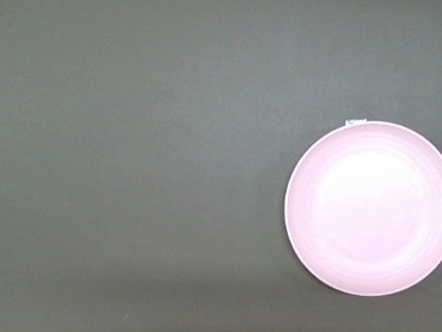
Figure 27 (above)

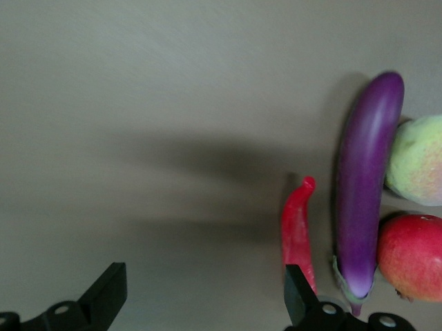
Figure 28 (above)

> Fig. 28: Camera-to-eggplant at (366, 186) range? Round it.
23 centimetres.
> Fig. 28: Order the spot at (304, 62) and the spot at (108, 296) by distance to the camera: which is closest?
The spot at (108, 296).
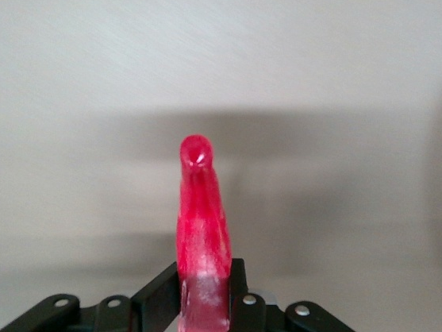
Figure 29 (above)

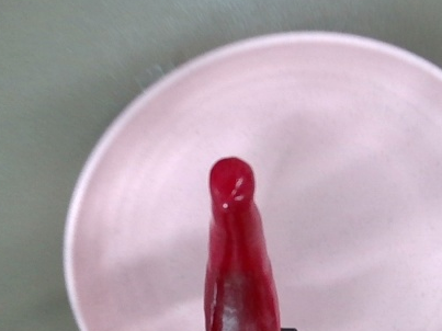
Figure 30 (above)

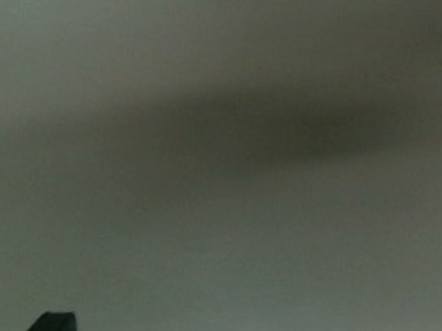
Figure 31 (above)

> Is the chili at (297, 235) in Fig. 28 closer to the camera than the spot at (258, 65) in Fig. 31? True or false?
True.
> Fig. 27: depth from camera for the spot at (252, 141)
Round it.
58 centimetres.
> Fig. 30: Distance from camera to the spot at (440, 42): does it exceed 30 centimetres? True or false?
False.
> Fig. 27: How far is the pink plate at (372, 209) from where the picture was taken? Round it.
56 centimetres.
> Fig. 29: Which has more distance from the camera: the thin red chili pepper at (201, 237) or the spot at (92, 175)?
The spot at (92, 175).
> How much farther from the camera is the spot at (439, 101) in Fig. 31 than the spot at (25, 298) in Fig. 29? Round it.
13 centimetres.
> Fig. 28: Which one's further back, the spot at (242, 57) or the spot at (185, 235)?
The spot at (185, 235).
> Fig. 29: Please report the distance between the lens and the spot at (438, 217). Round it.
20 centimetres.
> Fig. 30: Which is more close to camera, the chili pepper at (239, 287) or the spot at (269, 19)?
The chili pepper at (239, 287).
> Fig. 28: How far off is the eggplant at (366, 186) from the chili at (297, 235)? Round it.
8 centimetres.
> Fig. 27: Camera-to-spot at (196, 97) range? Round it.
59 centimetres.
